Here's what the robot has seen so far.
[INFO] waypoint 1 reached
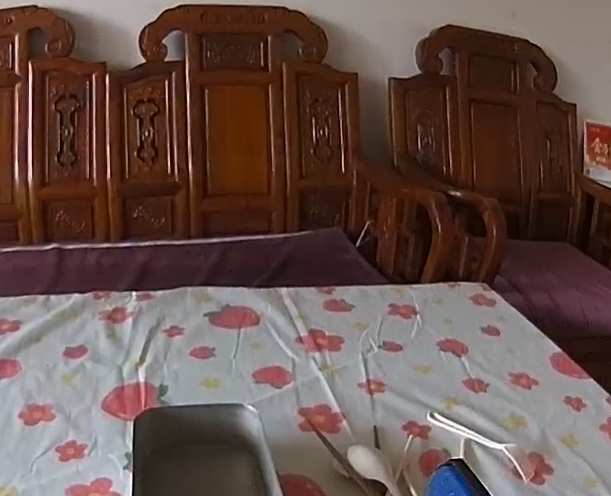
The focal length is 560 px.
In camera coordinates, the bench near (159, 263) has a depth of 128.8 cm.
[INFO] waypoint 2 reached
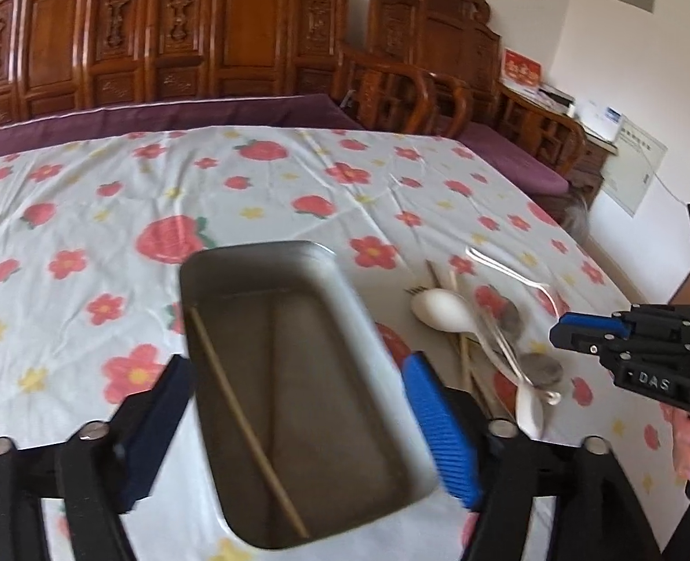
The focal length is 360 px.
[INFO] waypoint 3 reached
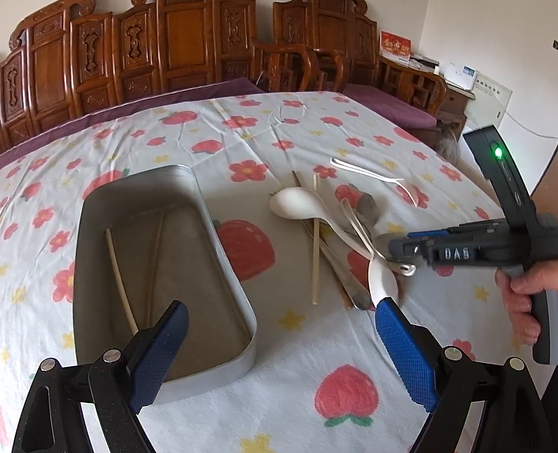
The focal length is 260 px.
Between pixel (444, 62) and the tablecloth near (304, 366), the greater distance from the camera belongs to pixel (444, 62).
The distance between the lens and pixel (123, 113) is 79.5 cm.
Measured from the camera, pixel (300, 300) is 21.2 cm away.
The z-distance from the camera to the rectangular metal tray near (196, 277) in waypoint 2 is 25.3 cm.
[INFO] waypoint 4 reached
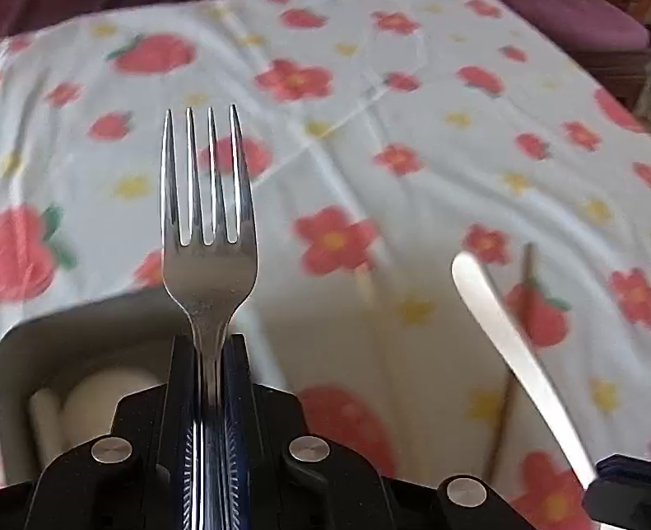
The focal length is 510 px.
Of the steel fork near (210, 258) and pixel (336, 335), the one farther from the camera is pixel (336, 335).
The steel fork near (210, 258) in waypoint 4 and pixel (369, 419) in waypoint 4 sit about 15.7 cm from each other.
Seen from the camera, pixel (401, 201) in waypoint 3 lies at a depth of 32.7 cm.
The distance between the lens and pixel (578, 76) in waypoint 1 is 175.9 cm.
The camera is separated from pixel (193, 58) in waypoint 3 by 96.0 cm.
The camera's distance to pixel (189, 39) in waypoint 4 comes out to 44.6 cm.
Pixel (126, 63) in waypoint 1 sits 146.1 cm from the camera.
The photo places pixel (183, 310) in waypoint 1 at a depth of 82.2 cm.
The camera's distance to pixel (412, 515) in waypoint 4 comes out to 7.7 cm.
